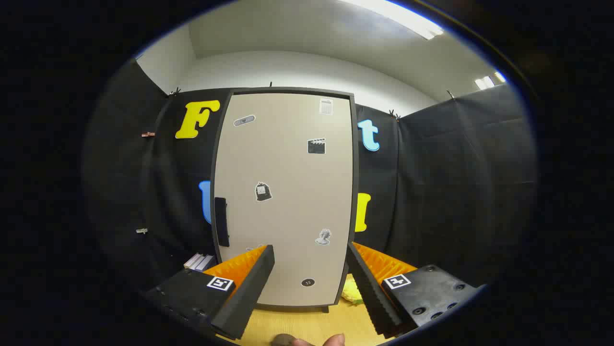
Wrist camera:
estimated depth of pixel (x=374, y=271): 8.9 cm.
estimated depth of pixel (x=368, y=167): 107.0 cm.
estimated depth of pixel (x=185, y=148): 72.4 cm.
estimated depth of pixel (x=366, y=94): 109.6 cm.
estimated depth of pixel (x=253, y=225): 36.7 cm.
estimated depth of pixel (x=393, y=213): 106.4 cm.
